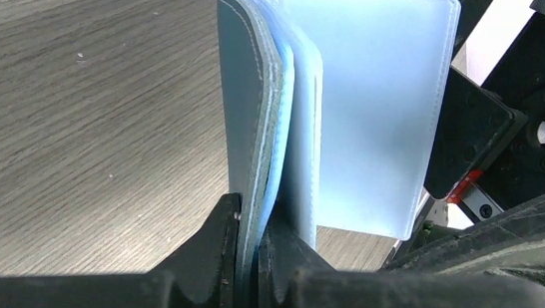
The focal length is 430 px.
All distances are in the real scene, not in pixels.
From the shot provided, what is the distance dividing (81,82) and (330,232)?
244mm

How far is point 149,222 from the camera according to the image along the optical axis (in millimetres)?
208

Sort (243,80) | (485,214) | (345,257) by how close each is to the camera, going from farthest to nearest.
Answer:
(345,257), (485,214), (243,80)

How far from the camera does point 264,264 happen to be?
88mm

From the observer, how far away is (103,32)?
0.178m

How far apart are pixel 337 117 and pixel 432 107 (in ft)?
0.098

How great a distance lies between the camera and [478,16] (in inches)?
7.25

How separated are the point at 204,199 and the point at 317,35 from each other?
0.132 metres

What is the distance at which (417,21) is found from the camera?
0.416ft

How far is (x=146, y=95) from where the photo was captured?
199 mm

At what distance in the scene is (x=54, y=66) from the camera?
16.3 cm

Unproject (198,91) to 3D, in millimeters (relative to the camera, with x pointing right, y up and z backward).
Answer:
(-39, 33, -225)

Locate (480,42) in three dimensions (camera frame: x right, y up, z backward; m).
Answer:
(0.311, 0.168, -0.655)

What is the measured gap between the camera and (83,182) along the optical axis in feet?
0.584

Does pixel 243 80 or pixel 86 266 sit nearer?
pixel 243 80

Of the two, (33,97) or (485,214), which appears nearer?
(33,97)

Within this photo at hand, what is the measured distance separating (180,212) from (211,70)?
78 mm

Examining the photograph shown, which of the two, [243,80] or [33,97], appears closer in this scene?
[243,80]

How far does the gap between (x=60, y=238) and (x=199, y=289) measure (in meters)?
0.127

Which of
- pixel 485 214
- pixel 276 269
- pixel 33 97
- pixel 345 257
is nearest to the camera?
pixel 276 269

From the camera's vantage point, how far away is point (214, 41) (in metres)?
0.231

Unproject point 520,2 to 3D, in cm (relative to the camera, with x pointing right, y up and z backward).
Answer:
(34.1, 20.9, -60.3)

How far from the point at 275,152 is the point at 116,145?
0.379 ft
